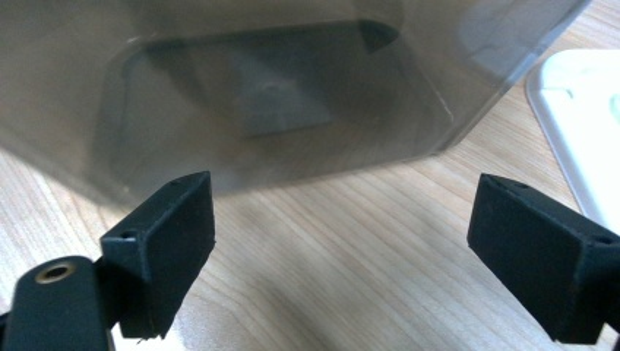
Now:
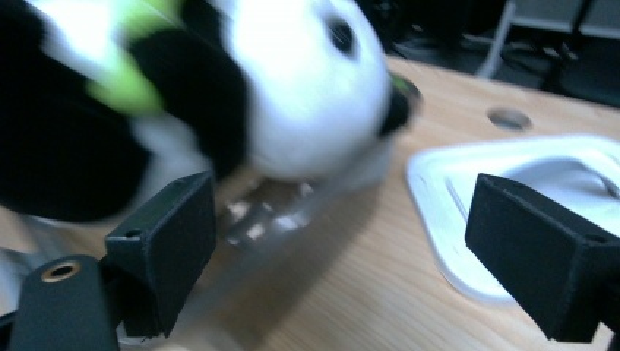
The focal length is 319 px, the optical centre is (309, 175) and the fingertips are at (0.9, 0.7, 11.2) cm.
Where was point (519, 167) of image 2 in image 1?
out of view
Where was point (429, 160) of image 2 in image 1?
[566, 66]
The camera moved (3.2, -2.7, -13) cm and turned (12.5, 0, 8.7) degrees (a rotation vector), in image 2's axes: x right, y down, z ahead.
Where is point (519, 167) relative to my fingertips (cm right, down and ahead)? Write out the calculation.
Match in image 1: out of view, so can't triangulate
Estimated depth ≈ 28.6 cm
Right of the camera ≈ 19.0 cm
Down from the camera ≈ -0.7 cm
Offset = (right, down, depth) - fingertips = (19.0, -0.7, 28.6) - (0.9, 0.7, 11.2) = (18.1, -1.4, 17.4) cm
Between the fingers? no
